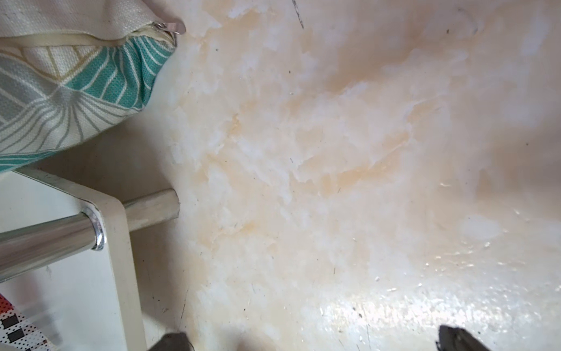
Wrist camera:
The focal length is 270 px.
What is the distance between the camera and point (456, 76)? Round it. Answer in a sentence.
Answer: Seen from the camera, point (456, 76) lies at a depth of 0.12 metres.
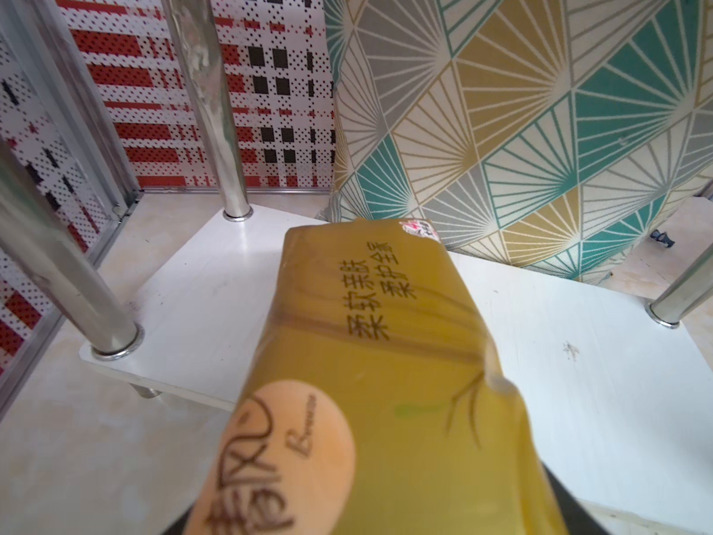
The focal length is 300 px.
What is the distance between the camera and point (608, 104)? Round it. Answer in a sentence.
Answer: Seen from the camera, point (608, 104) lies at a depth of 0.18 metres.
